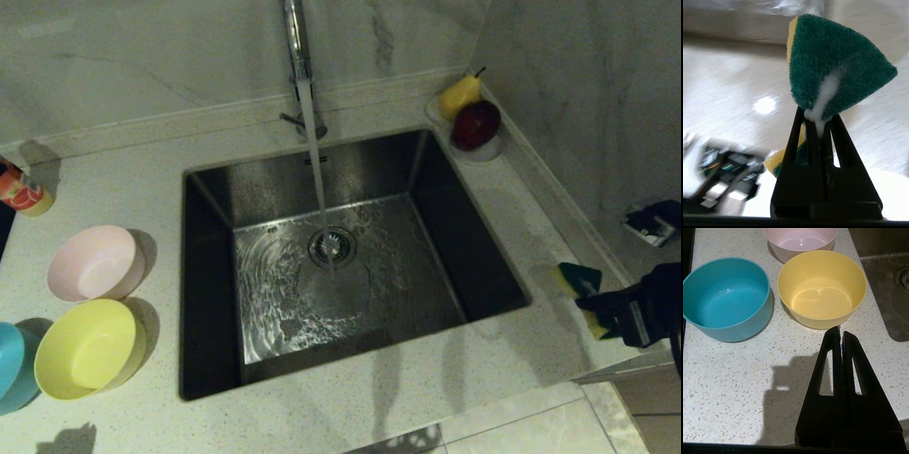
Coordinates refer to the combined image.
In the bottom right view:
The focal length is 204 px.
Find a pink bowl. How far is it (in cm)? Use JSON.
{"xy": [801, 239], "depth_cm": 36.9}
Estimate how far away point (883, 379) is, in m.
0.26
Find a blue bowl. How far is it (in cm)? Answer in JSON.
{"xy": [724, 297], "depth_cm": 29.9}
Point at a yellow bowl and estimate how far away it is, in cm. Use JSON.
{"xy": [821, 287], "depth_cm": 31.5}
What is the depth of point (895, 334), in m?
0.30
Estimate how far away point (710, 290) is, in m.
0.29
